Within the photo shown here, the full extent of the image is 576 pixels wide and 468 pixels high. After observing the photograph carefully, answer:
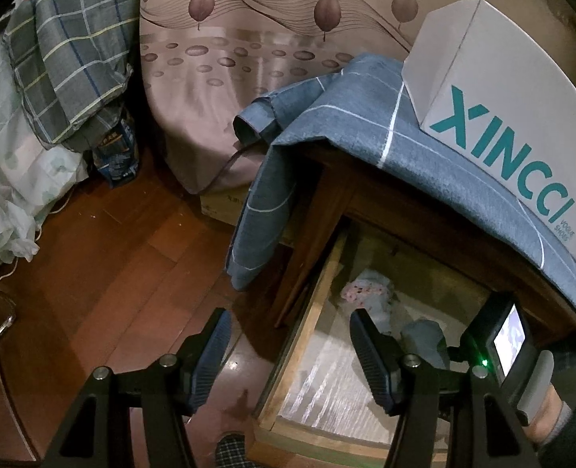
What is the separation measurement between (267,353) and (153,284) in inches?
12.45

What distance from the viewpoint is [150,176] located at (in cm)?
71.8

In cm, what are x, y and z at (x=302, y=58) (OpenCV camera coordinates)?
(2.8, -35.4, 40.0)

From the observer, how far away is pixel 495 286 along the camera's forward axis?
7.04 inches

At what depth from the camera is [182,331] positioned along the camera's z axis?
476 mm

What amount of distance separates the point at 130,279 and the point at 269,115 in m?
0.499

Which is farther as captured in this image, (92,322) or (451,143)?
(92,322)

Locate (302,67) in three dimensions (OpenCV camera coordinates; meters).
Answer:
(0.028, -0.340, 0.416)

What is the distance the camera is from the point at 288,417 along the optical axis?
21.3 cm

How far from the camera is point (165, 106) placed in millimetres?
468

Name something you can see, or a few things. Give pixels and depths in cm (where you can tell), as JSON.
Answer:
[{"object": "blue checked cloth", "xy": [334, 130], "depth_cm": 10.9}, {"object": "white XINCCI shoe box", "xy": [513, 130]}, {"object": "pinkish cover", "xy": [234, 71], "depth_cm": 42.8}, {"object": "wooden floor", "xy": [114, 270], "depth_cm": 51.8}]

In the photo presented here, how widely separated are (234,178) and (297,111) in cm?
18.9

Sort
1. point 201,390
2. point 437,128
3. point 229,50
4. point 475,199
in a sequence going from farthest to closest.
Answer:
point 229,50
point 437,128
point 475,199
point 201,390

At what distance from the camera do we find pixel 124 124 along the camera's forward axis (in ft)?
1.832

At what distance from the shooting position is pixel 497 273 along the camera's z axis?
0.171m

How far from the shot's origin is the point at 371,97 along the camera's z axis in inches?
6.15

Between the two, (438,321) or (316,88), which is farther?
(316,88)

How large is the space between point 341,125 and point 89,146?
0.758m
